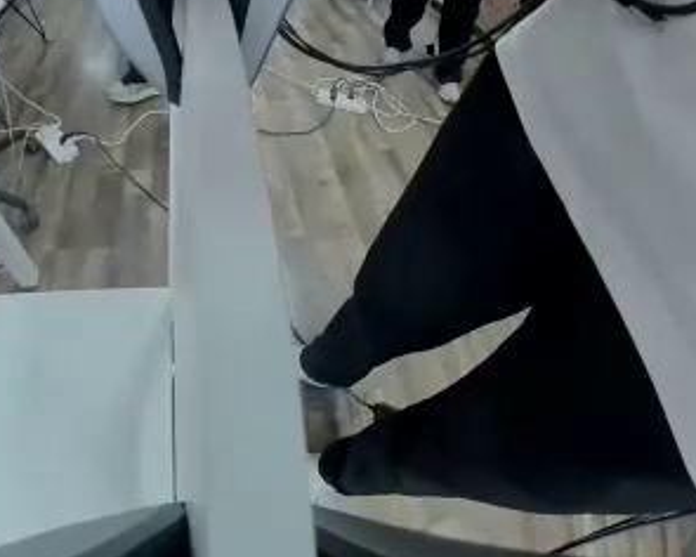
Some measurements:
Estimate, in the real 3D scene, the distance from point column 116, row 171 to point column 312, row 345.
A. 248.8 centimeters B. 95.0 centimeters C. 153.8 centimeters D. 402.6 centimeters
B
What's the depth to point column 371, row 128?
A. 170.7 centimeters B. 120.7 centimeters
A
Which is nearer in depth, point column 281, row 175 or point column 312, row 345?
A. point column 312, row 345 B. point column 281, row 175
A
